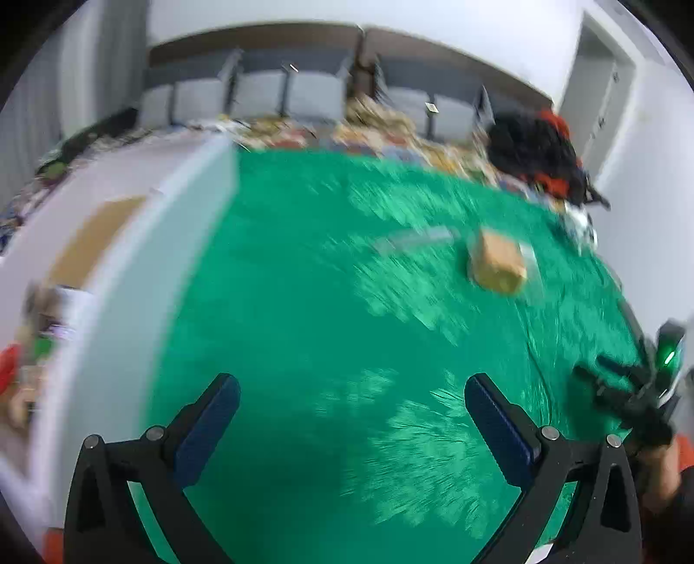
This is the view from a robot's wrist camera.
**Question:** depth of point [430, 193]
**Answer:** Somewhere near 48.1 centimeters.

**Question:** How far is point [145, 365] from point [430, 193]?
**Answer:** roughly 52.3 centimeters

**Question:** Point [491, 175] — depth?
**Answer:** That's 92.7 centimeters.

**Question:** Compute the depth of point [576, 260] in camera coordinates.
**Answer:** 45.3 centimeters.

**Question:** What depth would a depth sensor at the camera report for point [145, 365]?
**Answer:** It's roughly 17.6 centimeters from the lens.

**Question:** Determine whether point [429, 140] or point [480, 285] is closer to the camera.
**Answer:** Point [480, 285], I think.

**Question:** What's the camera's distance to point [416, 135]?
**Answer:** Depth: 110.7 centimeters.

